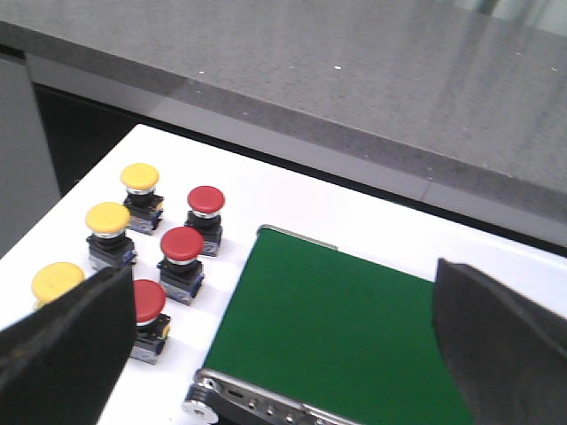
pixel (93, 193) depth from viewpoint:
51.7cm
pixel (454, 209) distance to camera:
59.1cm
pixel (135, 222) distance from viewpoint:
47.8cm
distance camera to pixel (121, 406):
35.8cm
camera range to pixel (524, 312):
8.5cm
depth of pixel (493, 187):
54.4cm
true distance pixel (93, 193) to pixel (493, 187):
48.4cm
